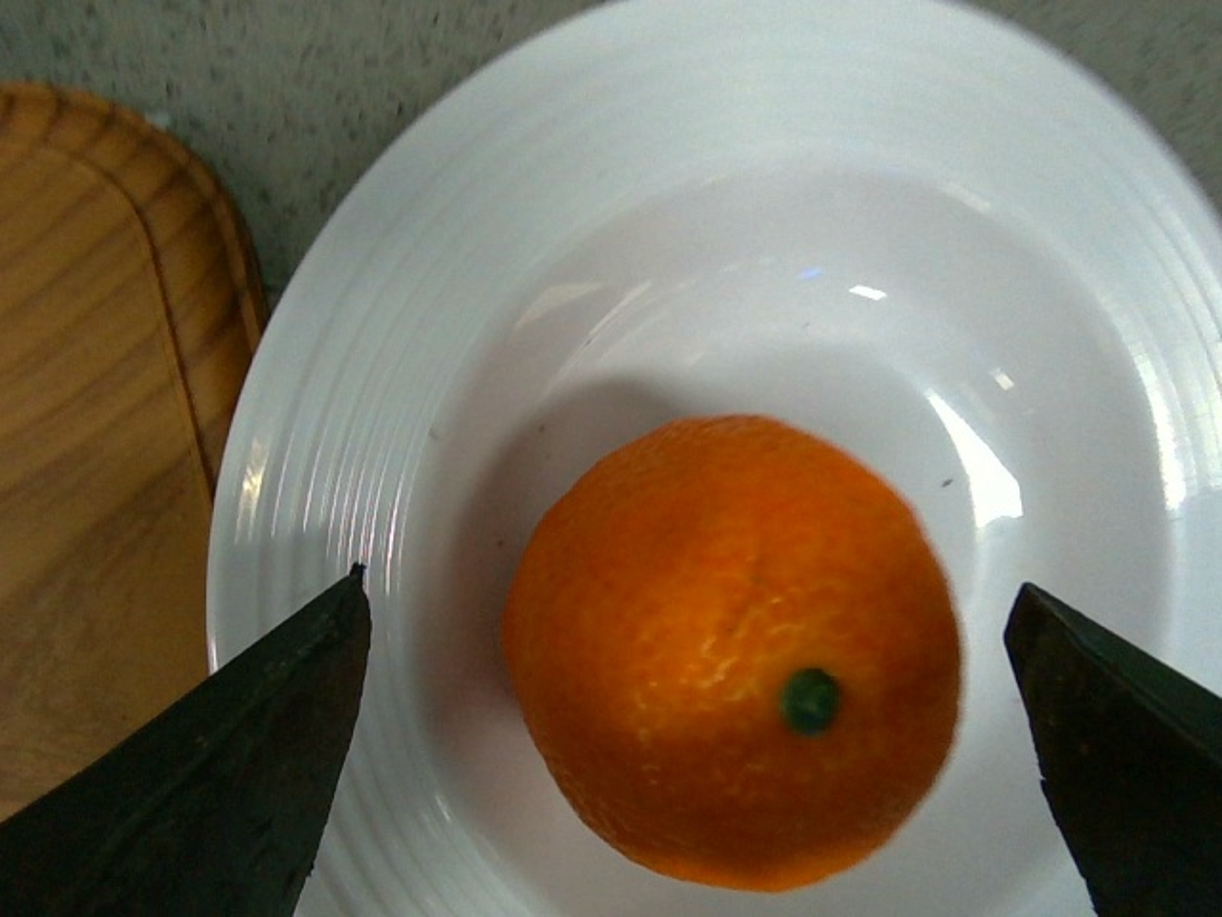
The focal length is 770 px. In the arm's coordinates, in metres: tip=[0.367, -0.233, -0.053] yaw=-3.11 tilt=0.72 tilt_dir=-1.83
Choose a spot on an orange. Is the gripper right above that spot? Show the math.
Orange: at (734, 648)
Going straight down, the gripper lands at: (687, 608)
Gap right in the picture ≈ 0.002 m
Gap up in the picture ≈ -0.005 m
Picture right, in the arm's axes = (cos(yaw), sin(yaw)) = (cos(-3.11), sin(-3.11)) = (-1.000, -0.032)
Picture up, in the arm's axes = (-sin(yaw), cos(yaw)) = (0.032, -1.000)
Move = gap right × picture right + gap up × picture up = 0.002 × (-1.000, -0.032) + (-0.005) × (0.032, -1.000) = (-0.002, 0.005) m
New position = tip + move = (0.367, -0.233) + (-0.002, 0.005) = (0.365, -0.228) m
Length of the move = √((-0.002)² + 0.005²) = 0.005 m
Lined up (within 0.02 m)? 0.005 < 0.02, so yes
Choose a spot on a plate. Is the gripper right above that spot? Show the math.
Plate: at (764, 230)
Going straight down, the gripper lands at: (687, 608)
Gap right in the picture ≈ 0.027 m
Gap up in the picture ≈ 0.072 m
Picture right, in the arm's axes = (cos(yaw), sin(yaw)) = (cos(-3.11), sin(-3.11)) = (-1.000, -0.032)
Picture up, in the arm's axes = (-sin(yaw), cos(yaw)) = (0.032, -1.000)
Move = gap right × picture right + gap up × picture up = 0.027 × (-1.000, -0.032) + 0.072 × (0.032, -1.000) = (-0.025, -0.073) m
New position = tip + move = (0.367, -0.233) + (-0.025, -0.073) = (0.342, -0.306) m
Length of the move = √((-0.025)² + (-0.073)²) = 0.077 m
Lined up (within 0.02 m)? 0.077 ≥ 0.02, so no
